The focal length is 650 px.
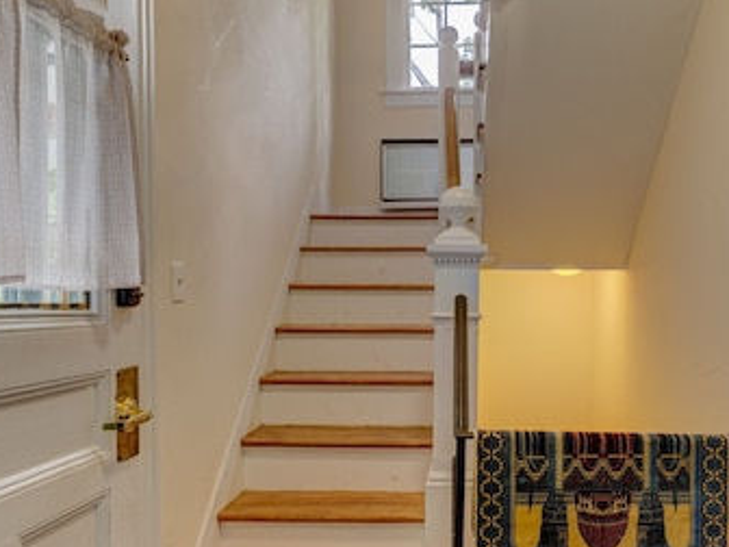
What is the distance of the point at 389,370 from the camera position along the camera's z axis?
2928 millimetres

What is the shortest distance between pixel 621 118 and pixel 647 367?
1.26 metres

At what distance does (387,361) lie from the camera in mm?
2933

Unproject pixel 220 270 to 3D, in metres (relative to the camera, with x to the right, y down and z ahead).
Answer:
(-0.49, -0.01, 2.38)

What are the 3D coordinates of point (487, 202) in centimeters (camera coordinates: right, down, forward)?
(65, -36, 336)

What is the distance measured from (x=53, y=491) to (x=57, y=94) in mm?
789

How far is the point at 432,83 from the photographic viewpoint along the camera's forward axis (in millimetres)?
5181

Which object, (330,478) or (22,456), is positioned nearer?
(22,456)

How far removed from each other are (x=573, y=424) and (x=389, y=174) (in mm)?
2319

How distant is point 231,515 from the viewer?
7.29ft

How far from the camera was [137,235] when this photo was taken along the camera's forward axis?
63.5 inches

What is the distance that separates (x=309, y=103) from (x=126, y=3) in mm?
2397

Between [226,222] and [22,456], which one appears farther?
[226,222]

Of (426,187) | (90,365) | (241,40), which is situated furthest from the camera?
(426,187)

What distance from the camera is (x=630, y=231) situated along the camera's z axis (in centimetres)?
327

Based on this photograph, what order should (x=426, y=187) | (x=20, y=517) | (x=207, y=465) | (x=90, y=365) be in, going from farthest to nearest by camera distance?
1. (x=426, y=187)
2. (x=207, y=465)
3. (x=90, y=365)
4. (x=20, y=517)

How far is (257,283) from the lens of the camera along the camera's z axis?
9.29 ft

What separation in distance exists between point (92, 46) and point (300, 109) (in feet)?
7.85

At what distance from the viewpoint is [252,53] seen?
2.83m

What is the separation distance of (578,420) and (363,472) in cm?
254

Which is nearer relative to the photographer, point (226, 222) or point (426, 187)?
point (226, 222)

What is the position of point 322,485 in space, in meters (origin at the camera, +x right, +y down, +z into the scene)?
(-0.15, 0.79, 2.44)

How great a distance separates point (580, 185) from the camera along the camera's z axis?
3.09 m
